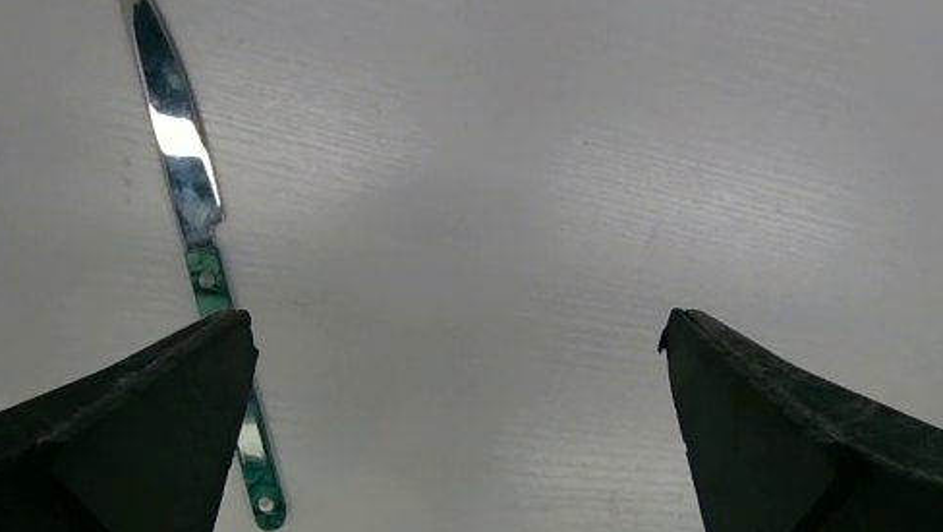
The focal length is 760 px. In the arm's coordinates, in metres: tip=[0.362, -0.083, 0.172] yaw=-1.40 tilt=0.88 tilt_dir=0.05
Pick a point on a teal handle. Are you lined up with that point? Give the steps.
Teal handle: pixel (205, 267)
Spot straight below the gripper: (417, 274)
Offset right in the picture ≈ -0.083 m
Offset up in the picture ≈ 0.004 m
Picture right, in the arm's axes = (cos(yaw), sin(yaw)) = (cos(-1.40), sin(-1.40)) = (0.170, -0.985)
Picture up, in the arm's axes = (-sin(yaw), cos(yaw)) = (0.985, 0.170)
Move = offset right × picture right + offset up × picture up = -0.083 × (0.170, -0.985) + 0.004 × (0.985, 0.170) = (-0.010, 0.082) m
Goal = tip + move = (0.362, -0.083) + (-0.010, 0.082) = (0.352, -0.001) m
Distance to move = √((-0.010)² + 0.082²) = 0.083 m
Lined up (within 0.02 m)? 0.083 ≥ 0.02, so no
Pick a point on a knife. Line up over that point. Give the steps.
Knife: pixel (163, 74)
Spot straight below the gripper: (417, 274)
Offset right in the picture ≈ -0.097 m
Offset up in the picture ≈ 0.078 m
Picture right, in the arm's axes = (cos(yaw), sin(yaw)) = (cos(-1.40), sin(-1.40)) = (0.170, -0.985)
Picture up, in the arm's axes = (-sin(yaw), cos(yaw)) = (0.985, 0.170)
Move = offset right × picture right + offset up × picture up = -0.097 × (0.170, -0.985) + 0.078 × (0.985, 0.170) = (0.060, 0.109) m
Goal = tip + move = (0.362, -0.083) + (0.060, 0.109) = (0.422, 0.026) m
Distance to move = √(0.060² + 0.109²) = 0.124 m
Already lined up (within 0.02 m)? 0.124 ≥ 0.02, so no
